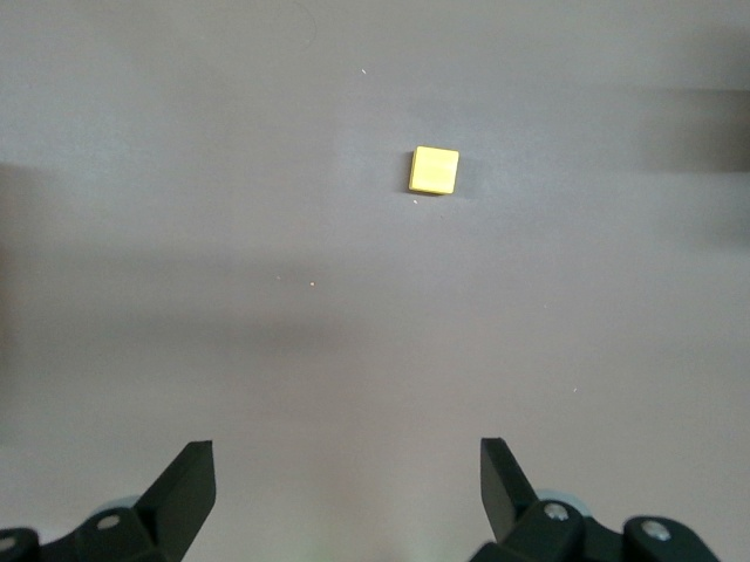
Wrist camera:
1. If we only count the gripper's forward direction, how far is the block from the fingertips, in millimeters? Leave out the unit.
391
